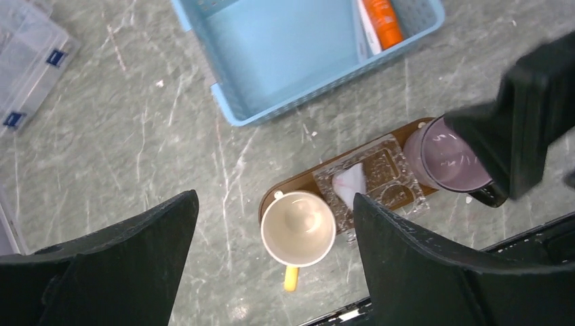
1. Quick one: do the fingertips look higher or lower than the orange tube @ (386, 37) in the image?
lower
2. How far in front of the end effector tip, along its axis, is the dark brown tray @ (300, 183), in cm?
16.3 centimeters
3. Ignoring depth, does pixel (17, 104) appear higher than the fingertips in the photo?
yes
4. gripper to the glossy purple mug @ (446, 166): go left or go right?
right
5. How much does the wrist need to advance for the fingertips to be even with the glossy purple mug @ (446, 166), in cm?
16.7 centimeters
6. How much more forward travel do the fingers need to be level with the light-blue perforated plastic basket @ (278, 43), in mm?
347 millimeters
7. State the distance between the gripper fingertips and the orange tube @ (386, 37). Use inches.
14.0 inches
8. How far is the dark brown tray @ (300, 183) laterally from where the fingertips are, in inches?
right: 1.0 inches
